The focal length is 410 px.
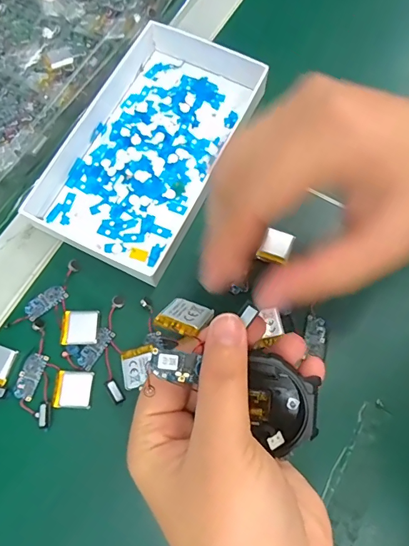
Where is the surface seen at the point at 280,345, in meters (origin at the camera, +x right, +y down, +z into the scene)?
(0.034, 0.033, 0.183)

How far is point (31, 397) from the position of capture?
0.248 m

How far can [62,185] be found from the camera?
290mm

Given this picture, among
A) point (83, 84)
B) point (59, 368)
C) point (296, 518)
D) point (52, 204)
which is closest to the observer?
point (296, 518)

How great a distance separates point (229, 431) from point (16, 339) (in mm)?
169

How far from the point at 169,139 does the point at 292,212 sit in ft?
0.594

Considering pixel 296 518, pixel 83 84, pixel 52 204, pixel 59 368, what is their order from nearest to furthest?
1. pixel 296 518
2. pixel 59 368
3. pixel 52 204
4. pixel 83 84

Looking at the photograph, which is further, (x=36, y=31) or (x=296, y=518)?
(x=36, y=31)

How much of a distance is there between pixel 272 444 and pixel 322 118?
134 mm

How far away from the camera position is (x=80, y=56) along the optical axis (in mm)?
321

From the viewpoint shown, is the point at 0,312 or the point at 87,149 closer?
the point at 0,312

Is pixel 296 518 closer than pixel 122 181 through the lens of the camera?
Yes

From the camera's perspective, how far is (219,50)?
11.65 inches

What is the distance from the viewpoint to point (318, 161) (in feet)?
0.444

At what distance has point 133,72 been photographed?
31.2 centimetres

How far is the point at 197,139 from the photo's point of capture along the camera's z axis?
0.298 m

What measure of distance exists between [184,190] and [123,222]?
4.9 centimetres

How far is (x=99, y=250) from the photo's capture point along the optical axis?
276 millimetres

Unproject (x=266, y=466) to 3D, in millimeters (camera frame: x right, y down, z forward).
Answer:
(23, 71, 150)

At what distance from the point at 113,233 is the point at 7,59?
0.178 m

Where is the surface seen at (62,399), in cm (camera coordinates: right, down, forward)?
(-8.6, 7.6, 24.7)

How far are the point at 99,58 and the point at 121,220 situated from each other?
0.454ft

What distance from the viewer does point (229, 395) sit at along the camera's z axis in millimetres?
157
